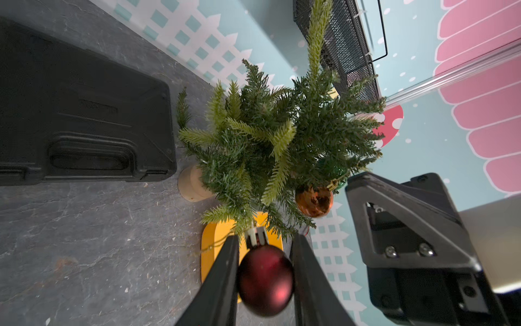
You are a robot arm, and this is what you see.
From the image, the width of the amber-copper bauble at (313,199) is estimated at 0.043 m.
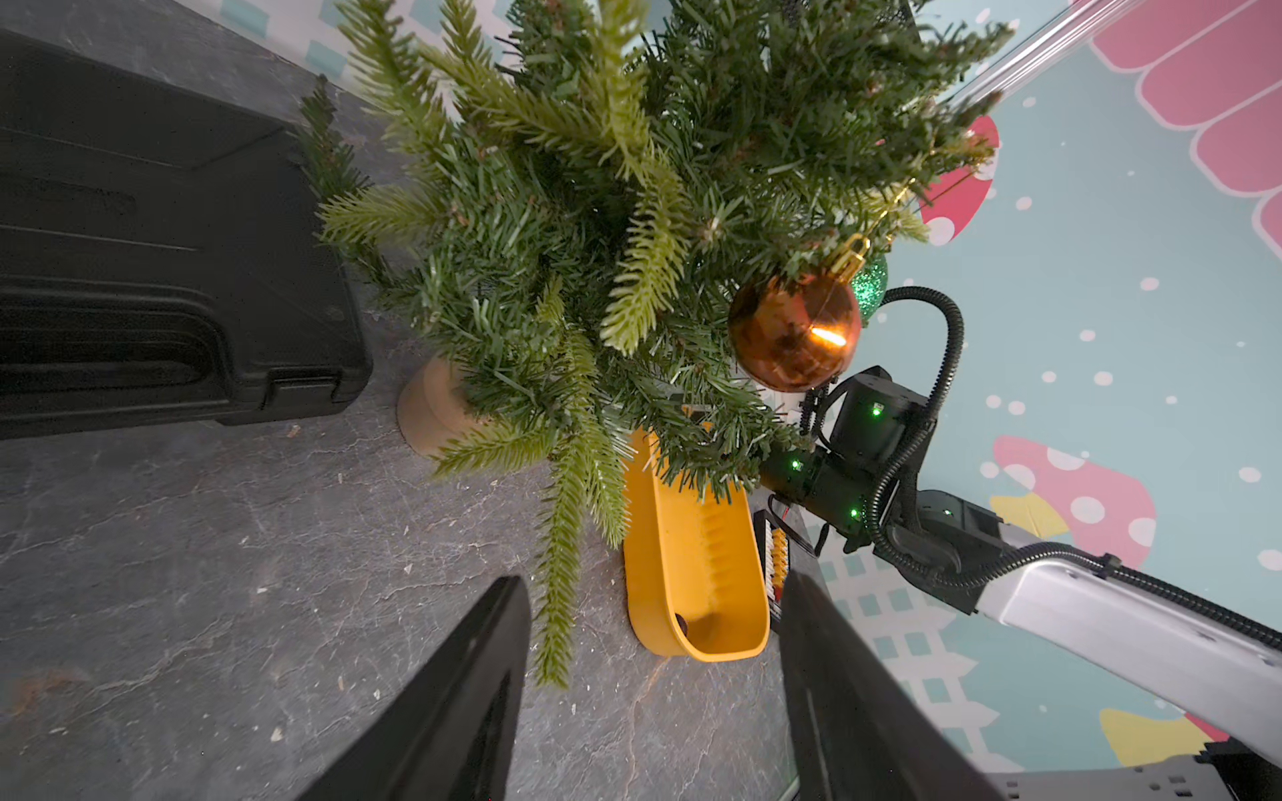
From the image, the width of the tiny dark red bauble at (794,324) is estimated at 0.045 m.
